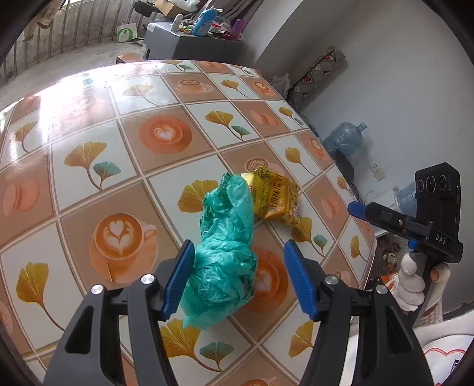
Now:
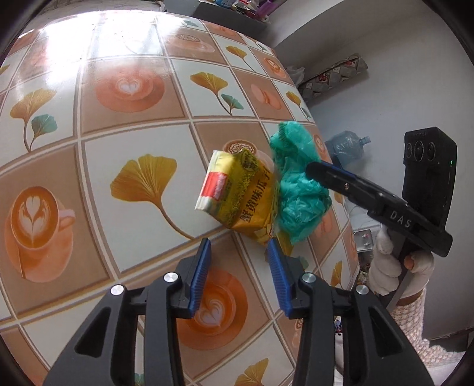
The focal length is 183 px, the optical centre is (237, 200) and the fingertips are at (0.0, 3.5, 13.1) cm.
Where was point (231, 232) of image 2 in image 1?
[264, 221]
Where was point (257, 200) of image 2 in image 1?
[277, 196]
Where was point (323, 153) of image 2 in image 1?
[321, 151]
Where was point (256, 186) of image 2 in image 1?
[274, 187]
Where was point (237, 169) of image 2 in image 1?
[257, 180]
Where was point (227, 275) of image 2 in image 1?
[268, 252]
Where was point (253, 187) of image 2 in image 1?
[272, 188]
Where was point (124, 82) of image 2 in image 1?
[160, 131]
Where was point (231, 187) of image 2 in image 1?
[256, 192]
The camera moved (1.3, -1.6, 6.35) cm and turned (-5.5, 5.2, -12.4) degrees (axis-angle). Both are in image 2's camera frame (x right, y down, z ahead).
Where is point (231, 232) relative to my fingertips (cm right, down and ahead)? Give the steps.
Same point in image 1: (264, 221)
Lens distortion: small
Without the rotation = (264, 221) rotated by (5.5, -5.2, 12.4) degrees = (244, 207)
Parallax in y = 207 - 232 = -25 px
Pixels from centre = 207 - 200 = 7 px
Depth = (focal length * move down - pixels from centre * move ahead) / parallax = (183 * (-1.6) - 7 * 6.35) / (-25) = (-292.8 - 44.45) / (-25) = -337.25 / (-25) = 13.5 cm
Right of the camera = (x - centre x) * depth / focal length = (231 - 237) * 13.5 / 183 = -0.4 cm
Down from the camera = (y - centre y) * depth / focal length = (232 - 200) * 13.5 / 183 = 2.4 cm
From the fingertips = (right, down, depth) - fingertips = (-0.4, 2.4, 13.5) - (0.0, 3.5, 13.1) = (-0.4, -1.1, 0.4) cm
Between the fingers? maybe
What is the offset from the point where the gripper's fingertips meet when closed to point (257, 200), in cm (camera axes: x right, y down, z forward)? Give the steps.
Same point in image 1: (277, 196)
Lens distortion: small
Without the rotation = (277, 196) rotated by (5.5, -5.2, 12.4) degrees = (262, 186)
Parallax in y = 186 - 200 = -14 px
Pixels from centre = 186 - 200 = -14 px
Depth = (focal length * move down - pixels from centre * move ahead) / parallax = (183 * (-1.6) - (-14) * 6.35) / (-14) = (-292.8 - (-88.9)) / (-14) = -203.9 / (-14) = 14.6 cm
Right of the camera = (x - centre x) * depth / focal length = (257 - 237) * 14.6 / 183 = 1.6 cm
Down from the camera = (y - centre y) * depth / focal length = (200 - 200) * 14.6 / 183 = 0.0 cm
From the fingertips = (right, down, depth) - fingertips = (1.6, 0.0, 14.6) - (0.0, 3.5, 13.1) = (1.6, -3.5, 1.5) cm
Between the fingers? no
